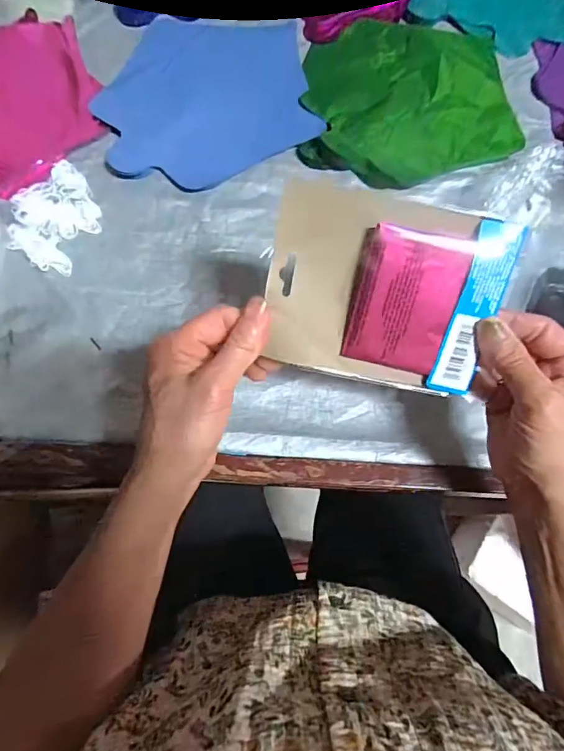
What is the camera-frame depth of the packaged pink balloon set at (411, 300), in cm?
29.7
